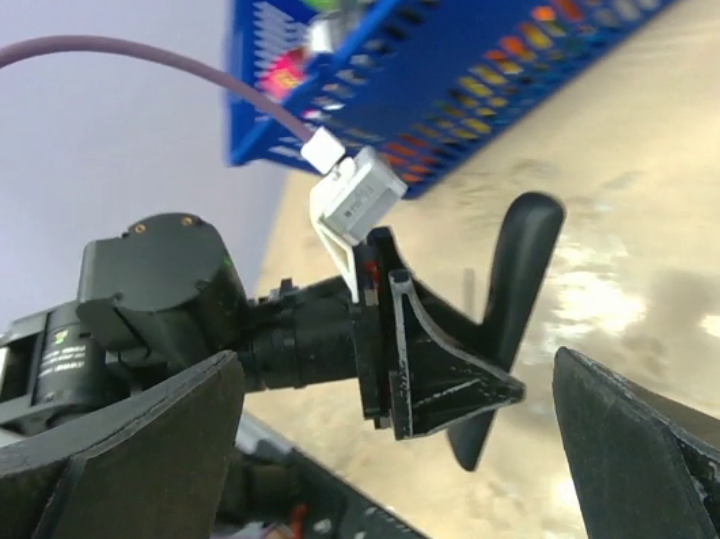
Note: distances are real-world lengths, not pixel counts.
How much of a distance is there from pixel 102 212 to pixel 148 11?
277 millimetres

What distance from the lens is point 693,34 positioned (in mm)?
391

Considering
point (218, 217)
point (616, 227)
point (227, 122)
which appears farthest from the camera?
point (218, 217)

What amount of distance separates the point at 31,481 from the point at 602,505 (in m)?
0.10

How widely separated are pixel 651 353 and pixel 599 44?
0.844ft

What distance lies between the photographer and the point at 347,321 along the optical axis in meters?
0.29

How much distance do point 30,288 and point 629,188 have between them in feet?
2.30

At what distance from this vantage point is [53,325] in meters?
0.30

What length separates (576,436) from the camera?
123 millimetres

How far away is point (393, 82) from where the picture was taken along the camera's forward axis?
43.5 centimetres

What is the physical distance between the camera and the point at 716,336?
12.72 inches

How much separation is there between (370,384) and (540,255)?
11.6 cm

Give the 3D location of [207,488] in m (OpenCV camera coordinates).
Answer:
(-0.035, 0.050, 0.123)

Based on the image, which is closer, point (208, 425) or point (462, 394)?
point (208, 425)

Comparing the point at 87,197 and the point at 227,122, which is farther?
the point at 87,197

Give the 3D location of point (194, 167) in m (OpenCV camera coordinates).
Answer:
(-0.239, -0.148, 0.805)

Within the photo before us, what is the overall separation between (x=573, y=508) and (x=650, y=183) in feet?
0.81

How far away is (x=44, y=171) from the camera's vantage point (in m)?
0.70

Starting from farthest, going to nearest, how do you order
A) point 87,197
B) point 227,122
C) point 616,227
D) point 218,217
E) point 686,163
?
point 218,217 → point 87,197 → point 227,122 → point 616,227 → point 686,163

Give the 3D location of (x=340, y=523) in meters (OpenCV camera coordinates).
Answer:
(-0.021, 0.265, 0.545)

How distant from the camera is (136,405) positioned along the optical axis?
0.10 meters

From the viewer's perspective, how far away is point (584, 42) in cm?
43.0

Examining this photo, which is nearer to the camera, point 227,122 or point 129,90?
point 227,122
